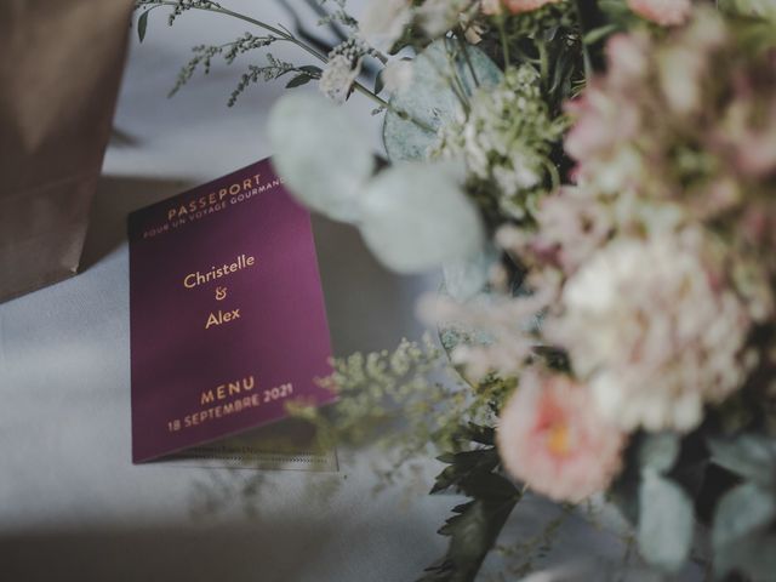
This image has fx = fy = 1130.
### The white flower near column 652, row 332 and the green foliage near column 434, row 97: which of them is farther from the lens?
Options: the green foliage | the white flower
the green foliage

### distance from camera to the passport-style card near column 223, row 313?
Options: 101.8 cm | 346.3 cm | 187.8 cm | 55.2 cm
55.2 cm

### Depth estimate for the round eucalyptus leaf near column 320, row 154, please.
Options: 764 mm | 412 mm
412 mm

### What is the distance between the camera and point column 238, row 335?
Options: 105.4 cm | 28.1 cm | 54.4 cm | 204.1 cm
54.4 cm

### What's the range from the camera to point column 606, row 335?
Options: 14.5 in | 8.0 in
14.5 in

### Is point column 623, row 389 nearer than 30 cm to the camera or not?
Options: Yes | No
No

